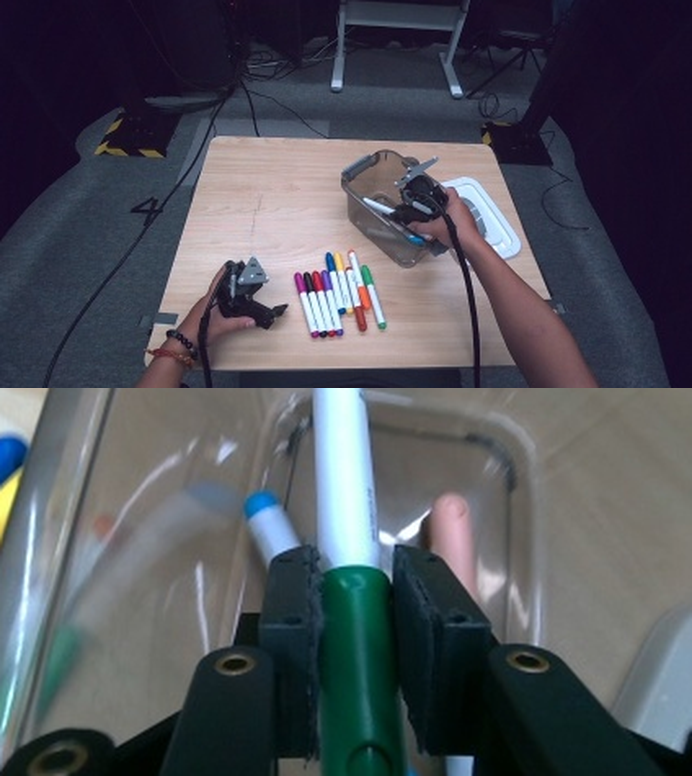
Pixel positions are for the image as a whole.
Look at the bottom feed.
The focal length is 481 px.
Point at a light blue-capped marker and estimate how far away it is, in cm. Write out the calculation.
Position in the image: (274, 532)
Edges: (252, 534), (288, 516)
Apparent size = √((288 - 252)² + (534 - 516)²) = 40 px
Physical size ≈ 1.6 cm
Distance from the camera = focal length · physical size / apparent size = 481 · 1.6 / 40 = 19.2 cm
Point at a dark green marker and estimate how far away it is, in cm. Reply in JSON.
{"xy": [356, 651], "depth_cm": 8.7}
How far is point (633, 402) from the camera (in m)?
0.235
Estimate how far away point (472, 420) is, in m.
0.225
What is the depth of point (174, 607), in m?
0.195
